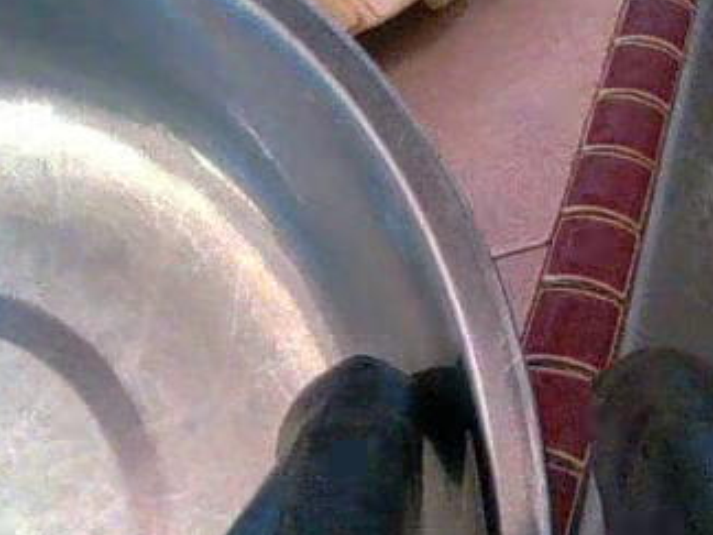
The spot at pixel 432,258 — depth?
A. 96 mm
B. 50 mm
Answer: A
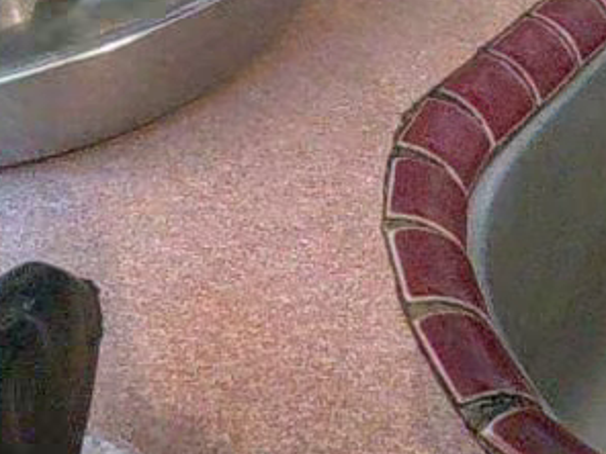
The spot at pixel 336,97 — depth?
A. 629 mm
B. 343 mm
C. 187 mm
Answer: C
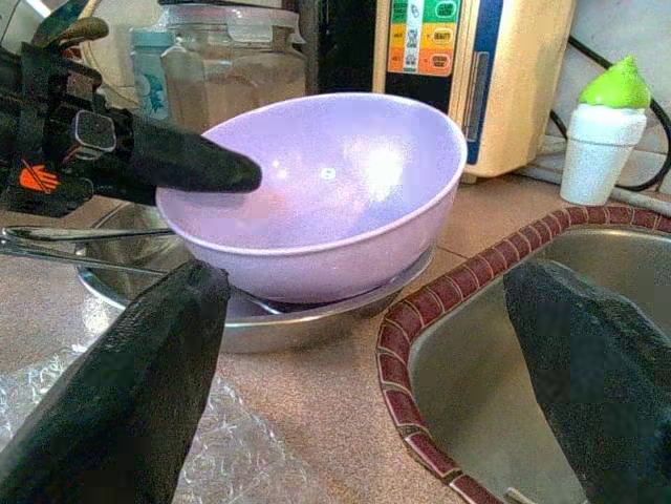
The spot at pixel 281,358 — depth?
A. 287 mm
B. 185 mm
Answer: B
